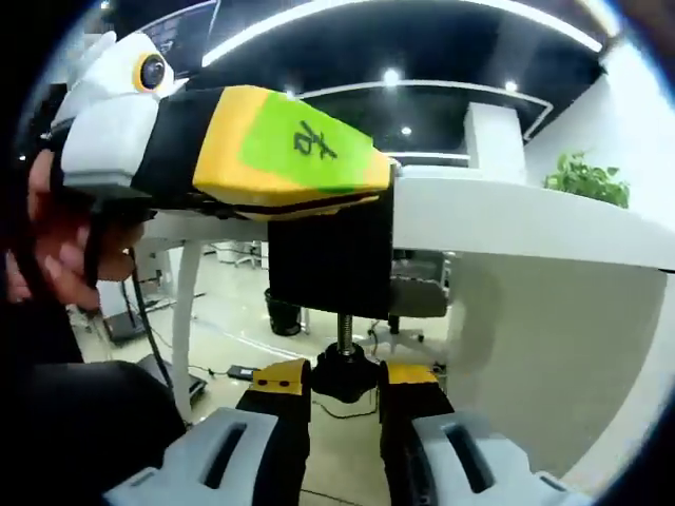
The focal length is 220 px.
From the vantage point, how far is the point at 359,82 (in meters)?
2.463

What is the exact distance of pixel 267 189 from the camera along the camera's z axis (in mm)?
42

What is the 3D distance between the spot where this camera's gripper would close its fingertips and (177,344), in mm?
675

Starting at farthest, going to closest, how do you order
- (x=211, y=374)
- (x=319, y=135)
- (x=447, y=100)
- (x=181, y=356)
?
(x=447, y=100), (x=211, y=374), (x=181, y=356), (x=319, y=135)

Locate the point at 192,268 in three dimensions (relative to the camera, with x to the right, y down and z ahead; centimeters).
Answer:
(-42.5, 3.8, 49.8)

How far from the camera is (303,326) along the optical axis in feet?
4.895

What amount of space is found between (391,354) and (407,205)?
1150 mm

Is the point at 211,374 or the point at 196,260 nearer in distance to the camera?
the point at 196,260

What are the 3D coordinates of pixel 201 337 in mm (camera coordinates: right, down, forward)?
(-995, 568, 1193)

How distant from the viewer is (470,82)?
195.0cm

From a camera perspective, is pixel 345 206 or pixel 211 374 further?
pixel 211 374

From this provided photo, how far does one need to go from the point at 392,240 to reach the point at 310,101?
397.8 cm

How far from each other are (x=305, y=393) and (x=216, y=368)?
1205 millimetres

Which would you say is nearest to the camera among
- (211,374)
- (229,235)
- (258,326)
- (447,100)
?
(229,235)

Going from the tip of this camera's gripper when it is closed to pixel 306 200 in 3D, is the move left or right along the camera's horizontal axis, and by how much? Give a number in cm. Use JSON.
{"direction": "left", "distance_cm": 2.2}

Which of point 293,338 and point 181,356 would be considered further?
point 293,338

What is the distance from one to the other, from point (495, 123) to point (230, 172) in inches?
136.92

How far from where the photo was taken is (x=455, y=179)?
2.47 inches

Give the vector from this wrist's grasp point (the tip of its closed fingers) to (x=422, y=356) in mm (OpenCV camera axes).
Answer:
(398, 515, 969)

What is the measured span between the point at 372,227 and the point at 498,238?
0.136 feet

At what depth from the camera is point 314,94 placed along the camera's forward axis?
8.831ft

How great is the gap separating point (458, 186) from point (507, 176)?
316.9 centimetres

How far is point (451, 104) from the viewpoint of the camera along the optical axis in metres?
2.607

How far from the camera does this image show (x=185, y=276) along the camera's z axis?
0.485 metres

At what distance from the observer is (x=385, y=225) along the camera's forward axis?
0.068 m

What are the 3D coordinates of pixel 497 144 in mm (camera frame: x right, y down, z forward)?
(2002, -1474, 2241)

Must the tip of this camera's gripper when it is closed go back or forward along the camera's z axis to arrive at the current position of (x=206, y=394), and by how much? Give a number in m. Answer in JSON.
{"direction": "forward", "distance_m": 0.561}
